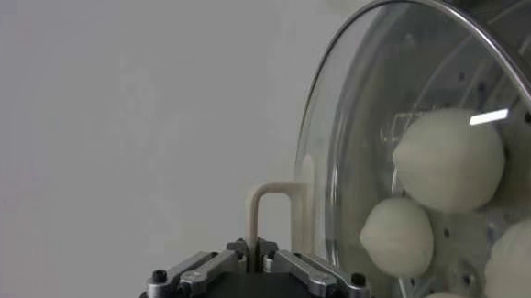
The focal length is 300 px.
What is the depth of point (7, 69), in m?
0.502
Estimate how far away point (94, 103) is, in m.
0.508
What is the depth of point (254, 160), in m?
0.506
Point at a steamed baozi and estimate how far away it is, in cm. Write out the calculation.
Location: (447, 160)
Edge pixels: (406, 129), (495, 191)
Apparent size = √((495 - 406)² + (191 - 129)²) = 108 px
True size ≈ 8.0 cm
Depth = focal length × true size / apparent size = 300 × 8.0 / 108 = 22.2 cm
